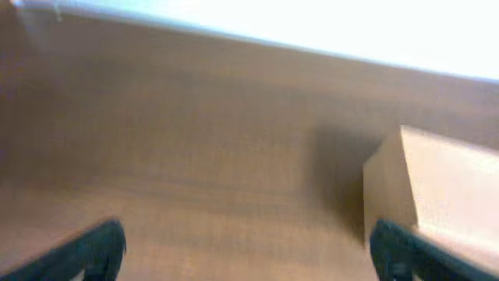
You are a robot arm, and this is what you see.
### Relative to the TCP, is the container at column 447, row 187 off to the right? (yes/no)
Yes.

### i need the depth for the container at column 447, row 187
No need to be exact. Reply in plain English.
Measured from the camera, the container at column 447, row 187 is 11in away.

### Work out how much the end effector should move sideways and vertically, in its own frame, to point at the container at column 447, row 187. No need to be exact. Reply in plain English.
The alignment correction needed for the container at column 447, row 187 in the tool frame is 9in right and 4in down.

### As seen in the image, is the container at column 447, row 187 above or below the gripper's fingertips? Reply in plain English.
In the image, the container at column 447, row 187 is above the gripper's fingertips.

